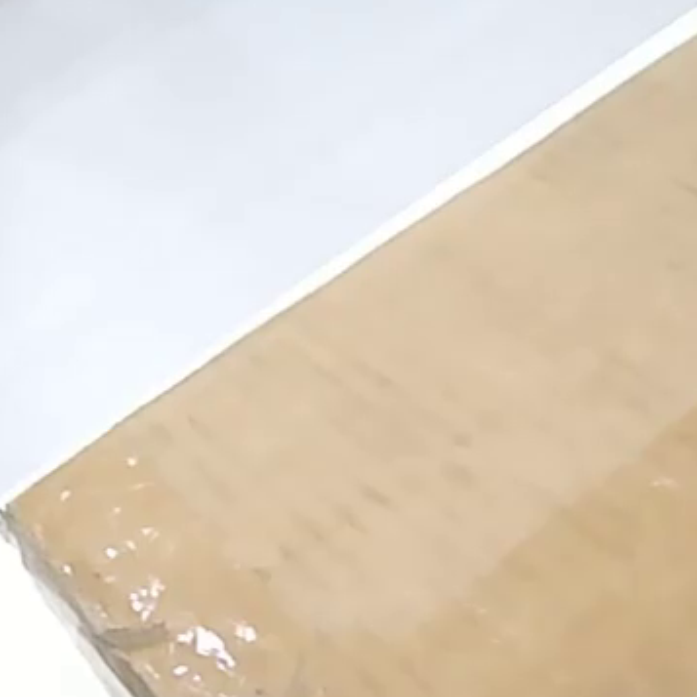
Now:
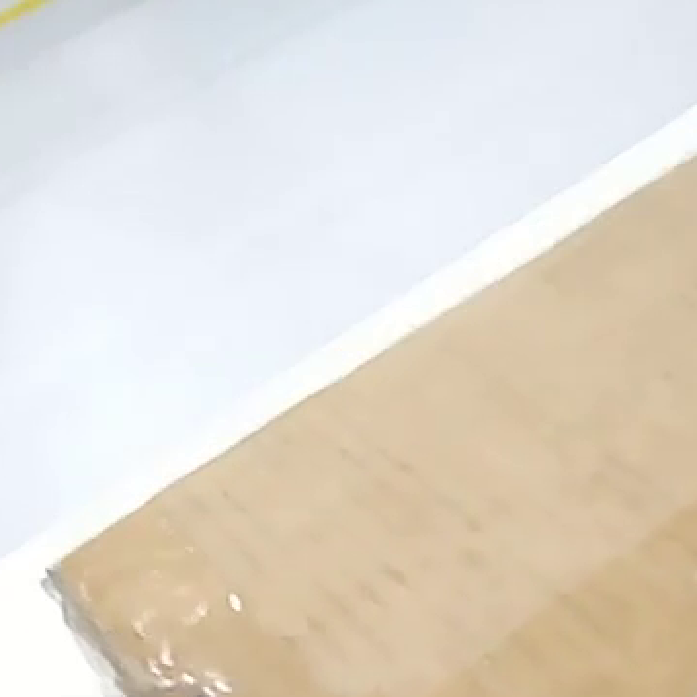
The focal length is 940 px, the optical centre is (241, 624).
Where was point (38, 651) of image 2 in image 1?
[19, 604]
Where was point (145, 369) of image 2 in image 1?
[133, 316]
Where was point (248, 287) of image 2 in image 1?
[237, 227]
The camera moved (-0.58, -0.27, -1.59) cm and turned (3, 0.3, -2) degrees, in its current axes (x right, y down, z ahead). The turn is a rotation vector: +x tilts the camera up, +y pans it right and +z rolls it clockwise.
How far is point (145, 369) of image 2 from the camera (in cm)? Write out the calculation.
Same point in image 1: (133, 316)
Lens distortion: small
Corrected for the turn = (133, 316) rotated by (-3, -0.3, 2) degrees = (140, 366)
Disparity in x = 140 − 145 = -5 px, too small to triangulate
Depth by eye ≈ 154.6 cm
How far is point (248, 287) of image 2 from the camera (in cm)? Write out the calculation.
Same point in image 1: (237, 227)
Lens distortion: small
Corrected for the turn = (237, 227) rotated by (-3, -0.3, 2) degrees = (245, 284)
Disparity in x = 245 − 248 = -3 px, too small to triangulate
Depth by eye ≈ 162.6 cm
